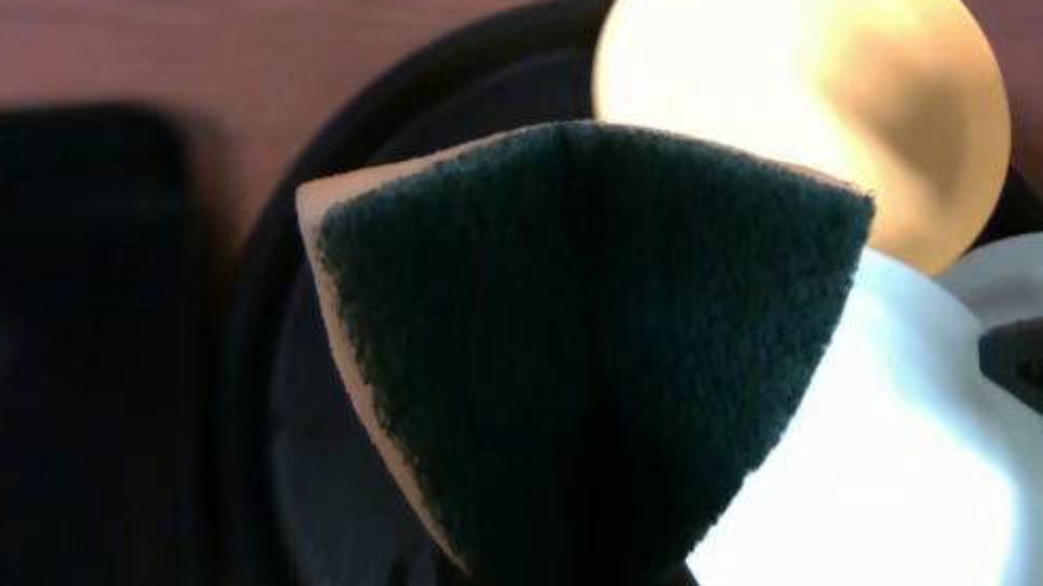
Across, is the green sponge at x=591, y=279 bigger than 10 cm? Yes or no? no
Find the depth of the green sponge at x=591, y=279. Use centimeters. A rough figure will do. 7
